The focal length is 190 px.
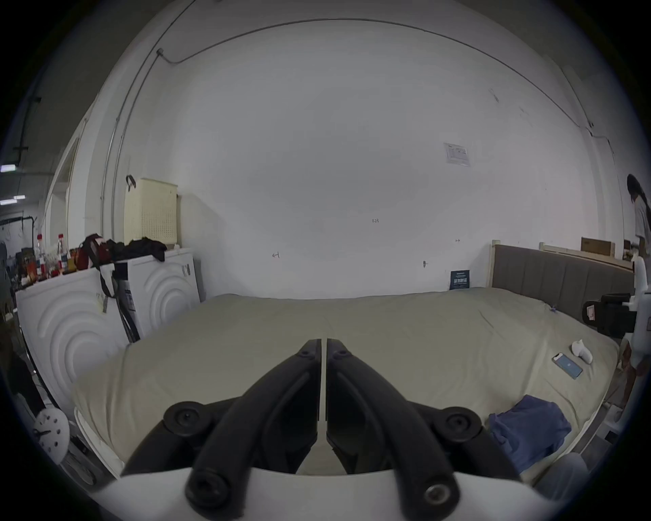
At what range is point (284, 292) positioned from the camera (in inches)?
48.91

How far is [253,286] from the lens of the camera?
1.251 m

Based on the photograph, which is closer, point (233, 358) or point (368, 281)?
point (233, 358)

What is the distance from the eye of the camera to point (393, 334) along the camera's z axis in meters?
0.671

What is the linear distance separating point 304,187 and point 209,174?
0.745 meters

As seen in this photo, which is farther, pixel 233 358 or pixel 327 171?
pixel 327 171

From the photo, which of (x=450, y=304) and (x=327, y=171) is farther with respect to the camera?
(x=327, y=171)

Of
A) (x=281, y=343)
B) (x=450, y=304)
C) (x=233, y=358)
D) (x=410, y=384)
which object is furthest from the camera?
(x=450, y=304)

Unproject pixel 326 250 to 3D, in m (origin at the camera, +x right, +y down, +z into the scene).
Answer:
(0.004, -0.067, 1.193)

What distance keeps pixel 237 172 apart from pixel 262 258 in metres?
0.633

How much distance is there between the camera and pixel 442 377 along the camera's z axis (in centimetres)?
40.5

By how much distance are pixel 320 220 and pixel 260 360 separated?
0.870m

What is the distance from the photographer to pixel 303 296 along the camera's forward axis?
1.239 m

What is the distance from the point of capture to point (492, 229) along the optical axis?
1.105 m

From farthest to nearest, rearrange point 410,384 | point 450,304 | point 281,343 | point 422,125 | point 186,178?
1. point 186,178
2. point 422,125
3. point 450,304
4. point 281,343
5. point 410,384

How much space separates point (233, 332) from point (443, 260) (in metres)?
1.309

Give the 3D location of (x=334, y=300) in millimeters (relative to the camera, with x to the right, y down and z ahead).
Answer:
(51, 227, 1093)

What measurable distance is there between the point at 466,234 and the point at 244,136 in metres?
1.730

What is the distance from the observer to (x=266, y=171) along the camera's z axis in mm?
1143

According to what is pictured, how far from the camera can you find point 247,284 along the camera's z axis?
1252 mm

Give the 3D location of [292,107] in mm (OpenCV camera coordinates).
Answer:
(-234, -1083, 1063)

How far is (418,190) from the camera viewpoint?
111.0 cm

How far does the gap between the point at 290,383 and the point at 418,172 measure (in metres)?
1.359
